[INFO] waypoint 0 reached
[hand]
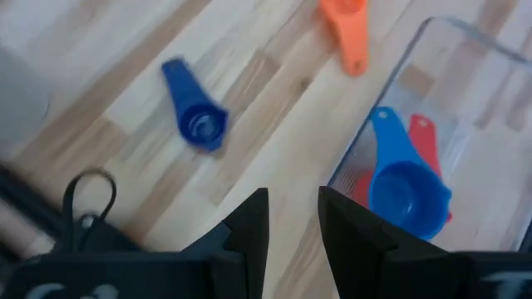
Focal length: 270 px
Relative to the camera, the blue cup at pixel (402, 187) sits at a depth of 307mm.
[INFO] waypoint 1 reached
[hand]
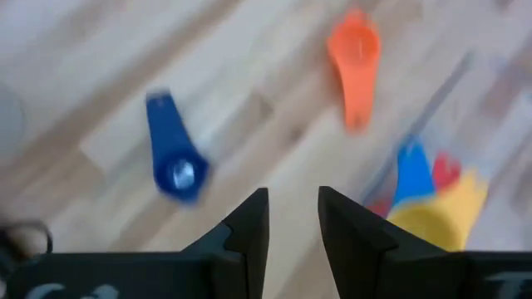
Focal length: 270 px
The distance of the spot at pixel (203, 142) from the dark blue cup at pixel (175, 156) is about 36mm.
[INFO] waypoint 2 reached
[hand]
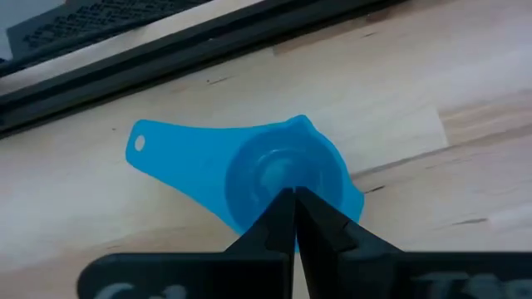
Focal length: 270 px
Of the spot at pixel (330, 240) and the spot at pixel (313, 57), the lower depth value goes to the spot at pixel (330, 240).
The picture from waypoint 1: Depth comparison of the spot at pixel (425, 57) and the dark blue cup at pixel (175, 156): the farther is the spot at pixel (425, 57).
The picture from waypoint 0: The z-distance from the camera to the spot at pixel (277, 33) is 358mm.
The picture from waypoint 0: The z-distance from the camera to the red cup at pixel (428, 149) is 284mm.
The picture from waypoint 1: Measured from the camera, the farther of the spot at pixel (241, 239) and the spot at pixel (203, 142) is the spot at pixel (203, 142).
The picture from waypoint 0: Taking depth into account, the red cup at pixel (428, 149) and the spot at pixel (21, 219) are 434mm apart.
